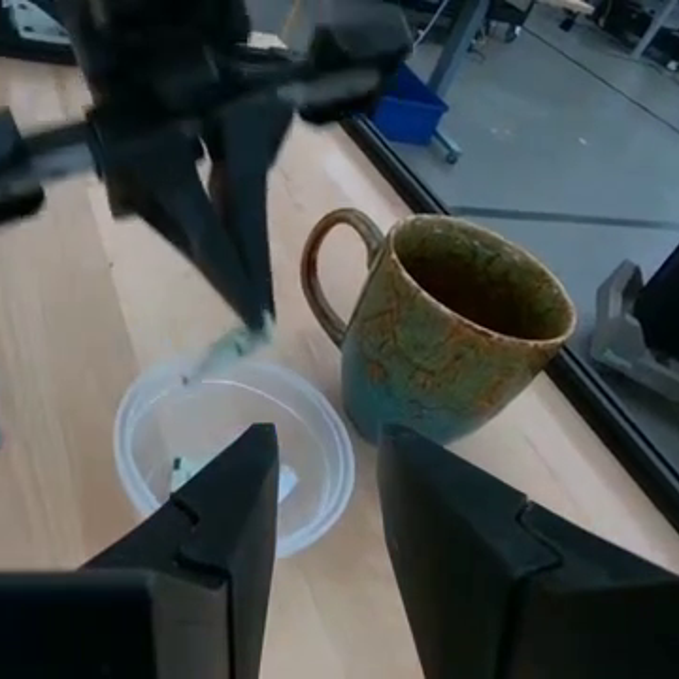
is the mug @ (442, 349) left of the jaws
no

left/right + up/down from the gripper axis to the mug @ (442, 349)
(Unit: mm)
Shift 67 mm right and 43 mm down.

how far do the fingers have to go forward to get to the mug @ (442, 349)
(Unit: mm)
About 160 mm along the axis.

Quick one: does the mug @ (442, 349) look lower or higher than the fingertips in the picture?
The mug @ (442, 349) is higher in the picture.

